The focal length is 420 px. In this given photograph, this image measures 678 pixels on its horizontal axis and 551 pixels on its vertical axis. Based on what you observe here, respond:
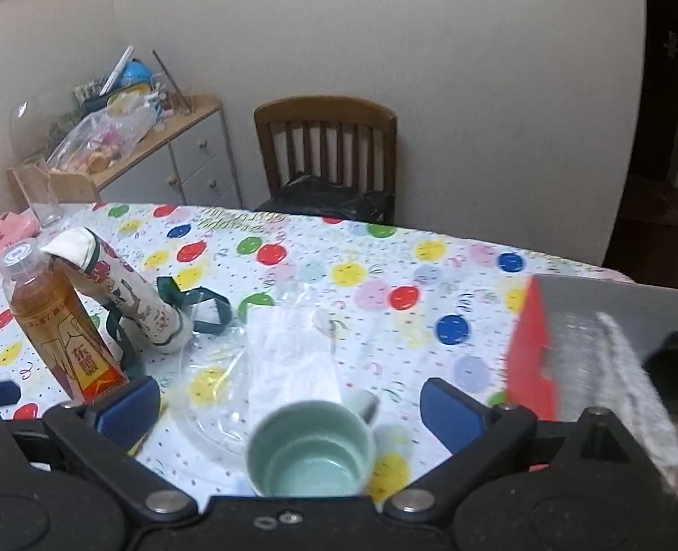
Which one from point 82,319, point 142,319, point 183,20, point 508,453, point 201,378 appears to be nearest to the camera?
point 508,453

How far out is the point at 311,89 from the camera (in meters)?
1.10

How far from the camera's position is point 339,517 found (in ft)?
0.19

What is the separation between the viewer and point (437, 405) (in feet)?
0.42

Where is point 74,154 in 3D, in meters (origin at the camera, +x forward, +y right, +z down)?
(0.781, -0.595, -0.282)

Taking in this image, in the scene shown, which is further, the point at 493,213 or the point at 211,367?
the point at 493,213

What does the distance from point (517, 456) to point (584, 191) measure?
122.5 centimetres

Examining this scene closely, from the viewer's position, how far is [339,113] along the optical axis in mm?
1072

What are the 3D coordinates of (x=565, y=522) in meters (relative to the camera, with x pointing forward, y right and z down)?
(0.051, 0.038, 0.039)

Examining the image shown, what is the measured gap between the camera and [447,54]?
946mm

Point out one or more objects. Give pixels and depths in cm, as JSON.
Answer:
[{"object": "red box", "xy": [532, 350], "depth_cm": 28.7}, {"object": "tabletop", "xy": [413, 260], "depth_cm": 51.2}]

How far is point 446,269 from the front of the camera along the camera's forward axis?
1.605 feet

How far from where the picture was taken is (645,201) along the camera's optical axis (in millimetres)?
2017

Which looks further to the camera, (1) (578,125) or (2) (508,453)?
(1) (578,125)

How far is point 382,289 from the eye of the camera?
1.555 ft

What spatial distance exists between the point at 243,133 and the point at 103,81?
1.576 feet

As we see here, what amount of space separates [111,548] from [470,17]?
1136mm

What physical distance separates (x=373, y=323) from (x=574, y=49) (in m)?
0.95
